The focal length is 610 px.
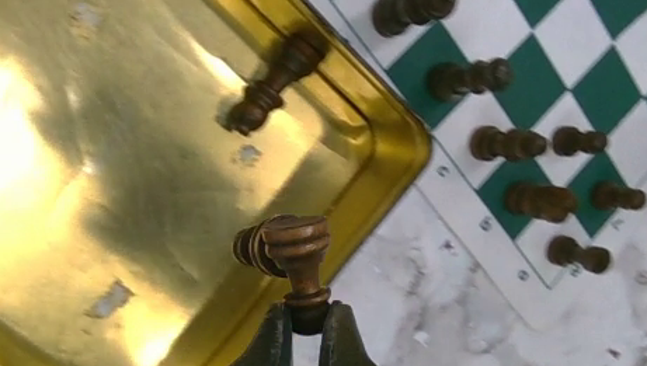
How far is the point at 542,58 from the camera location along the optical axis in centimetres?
30.3

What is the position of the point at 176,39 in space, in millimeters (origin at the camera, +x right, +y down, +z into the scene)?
(-56, -54, 240)

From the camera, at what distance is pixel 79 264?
0.234 meters

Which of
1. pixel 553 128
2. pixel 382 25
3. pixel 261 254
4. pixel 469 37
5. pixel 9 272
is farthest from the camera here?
pixel 553 128

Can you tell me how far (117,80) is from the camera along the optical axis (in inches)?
9.20

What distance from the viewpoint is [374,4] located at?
0.269 metres

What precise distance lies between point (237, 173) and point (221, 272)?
0.138ft

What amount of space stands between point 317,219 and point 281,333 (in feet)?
0.107

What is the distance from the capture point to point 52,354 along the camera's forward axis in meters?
0.233

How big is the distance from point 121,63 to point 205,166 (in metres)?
0.049

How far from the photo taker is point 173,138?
0.243m

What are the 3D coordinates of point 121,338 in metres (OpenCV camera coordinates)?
(-0.081, 0.063, 0.241)

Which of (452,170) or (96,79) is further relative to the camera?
(452,170)

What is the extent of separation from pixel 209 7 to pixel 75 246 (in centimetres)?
10.5

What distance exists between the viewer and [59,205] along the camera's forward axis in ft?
0.755

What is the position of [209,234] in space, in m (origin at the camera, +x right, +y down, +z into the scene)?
(-0.046, 0.022, 0.250)

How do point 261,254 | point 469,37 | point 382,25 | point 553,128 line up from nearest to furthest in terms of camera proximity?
1. point 261,254
2. point 382,25
3. point 469,37
4. point 553,128

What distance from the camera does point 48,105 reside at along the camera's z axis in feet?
0.742

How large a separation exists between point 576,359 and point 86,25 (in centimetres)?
29.6

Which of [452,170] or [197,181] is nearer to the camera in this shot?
[197,181]

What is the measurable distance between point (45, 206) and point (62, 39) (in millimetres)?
61

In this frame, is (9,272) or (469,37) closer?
(9,272)

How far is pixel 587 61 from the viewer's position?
1.027 feet
